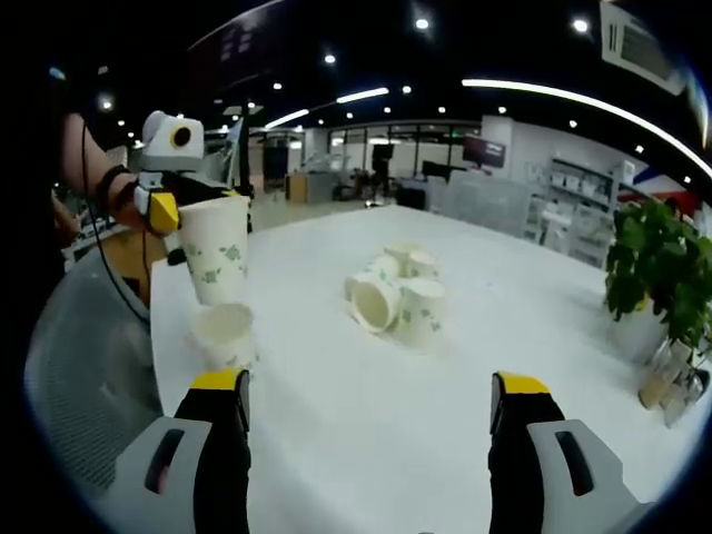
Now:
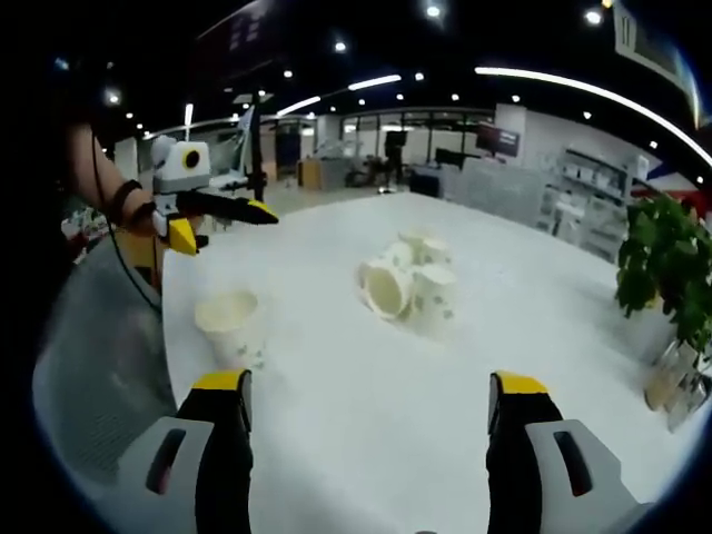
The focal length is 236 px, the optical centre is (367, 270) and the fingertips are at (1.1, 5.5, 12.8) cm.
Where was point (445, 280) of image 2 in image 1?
[432, 293]
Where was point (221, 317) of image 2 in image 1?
[211, 328]
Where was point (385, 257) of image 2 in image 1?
[371, 271]
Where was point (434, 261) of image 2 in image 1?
[421, 275]
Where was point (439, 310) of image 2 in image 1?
[427, 323]
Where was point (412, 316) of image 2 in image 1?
[399, 329]
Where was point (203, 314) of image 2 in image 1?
[190, 322]
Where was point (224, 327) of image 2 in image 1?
[213, 338]
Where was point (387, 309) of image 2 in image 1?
[374, 323]
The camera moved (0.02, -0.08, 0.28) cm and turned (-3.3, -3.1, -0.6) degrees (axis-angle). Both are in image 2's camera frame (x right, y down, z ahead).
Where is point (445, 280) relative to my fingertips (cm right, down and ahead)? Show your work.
In image 1: (432, 293)
Lens distortion: small
Without the rotation = (432, 293) rotated by (3.3, 3.1, 0.6) degrees = (445, 280)
Shift in x = 445 − 445 = 0 px, too small to triangulate
Depth ≈ 27.3 cm
Right of the camera ≈ 9.4 cm
Down from the camera ≈ 1.2 cm
Offset = (right, down, depth) − fingertips = (9.4, 1.2, 27.3) − (1.1, 5.5, 12.8) = (8.3, -4.3, 14.5) cm
Would the fingertips close on that exact spot? no
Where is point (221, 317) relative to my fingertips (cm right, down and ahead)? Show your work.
In image 1: (211, 328)
Lens distortion: too large to triangulate
Depth ≈ 20.5 cm
Right of the camera ≈ -14.9 cm
Down from the camera ≈ 4.8 cm
Offset = (right, down, depth) − fingertips = (-14.9, 4.8, 20.5) − (1.1, 5.5, 12.8) = (-16.0, -0.7, 7.7) cm
Would the fingertips close on that exact spot? no
